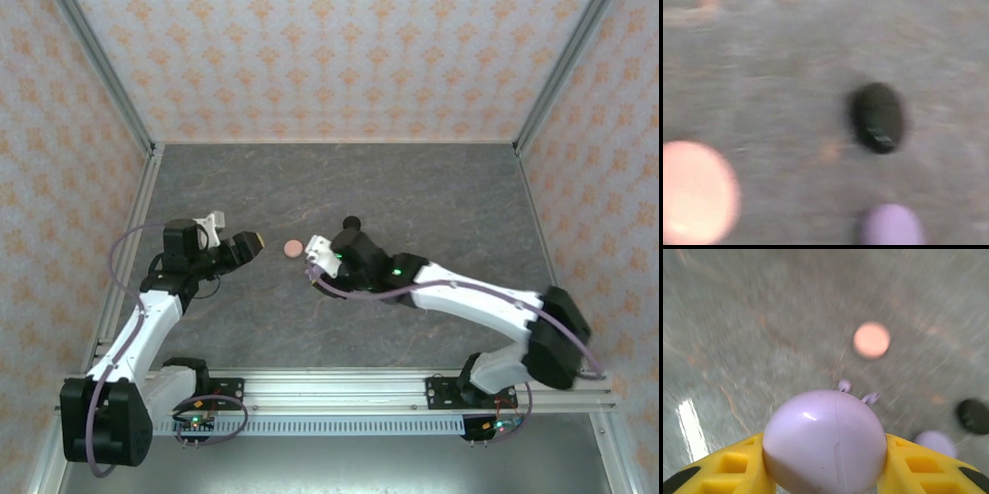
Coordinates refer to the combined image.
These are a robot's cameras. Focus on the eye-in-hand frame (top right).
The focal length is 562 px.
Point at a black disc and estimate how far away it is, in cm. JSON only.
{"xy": [877, 116], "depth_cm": 36.4}
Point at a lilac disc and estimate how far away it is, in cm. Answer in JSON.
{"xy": [891, 240], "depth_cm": 35.2}
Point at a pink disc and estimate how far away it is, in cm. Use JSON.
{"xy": [685, 194], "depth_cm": 24.3}
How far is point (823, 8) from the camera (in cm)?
37.3
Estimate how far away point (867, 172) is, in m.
0.379
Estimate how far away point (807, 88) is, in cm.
34.7
